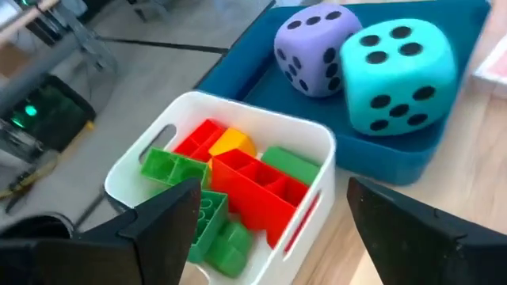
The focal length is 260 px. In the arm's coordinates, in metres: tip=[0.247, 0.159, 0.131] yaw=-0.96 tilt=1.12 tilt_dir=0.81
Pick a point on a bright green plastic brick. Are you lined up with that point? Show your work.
Bright green plastic brick: at (214, 210)
Going straight down, the gripper lands at: (335, 276)
Offset right in the image ≈ -0.083 m
Offset up in the image ≈ 0.046 m
Image right, in the arm's axes = (cos(yaw), sin(yaw)) = (cos(-0.96), sin(-0.96)) = (0.574, -0.819)
Image up, in the arm's axes = (-sin(yaw), cos(yaw)) = (0.819, 0.574)
Move = offset right × image right + offset up × image up = -0.083 × (0.574, -0.819) + 0.046 × (0.819, 0.574) = (-0.010, 0.094) m
Goal = tip + move = (0.247, 0.159) + (-0.010, 0.094) = (0.237, 0.253) m
Length of the move = √((-0.010)² + 0.094²) = 0.095 m
Lined up (within 0.02 m)? 0.095 ≥ 0.02, so no
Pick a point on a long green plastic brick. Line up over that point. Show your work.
Long green plastic brick: at (279, 157)
Going straight down, the gripper lands at: (335, 276)
Offset right in the image ≈ -0.023 m
Offset up in the image ≈ 0.087 m
Image right, in the arm's axes = (cos(yaw), sin(yaw)) = (cos(-0.96), sin(-0.96)) = (0.574, -0.819)
Image up, in the arm's axes = (-sin(yaw), cos(yaw)) = (0.819, 0.574)
Move = offset right × image right + offset up × image up = -0.023 × (0.574, -0.819) + 0.087 × (0.819, 0.574) = (0.058, 0.069) m
Goal = tip + move = (0.247, 0.159) + (0.058, 0.069) = (0.305, 0.228) m
Length of the move = √(0.058² + 0.069²) = 0.090 m
Already lined up (within 0.02 m)? 0.090 ≥ 0.02, so no
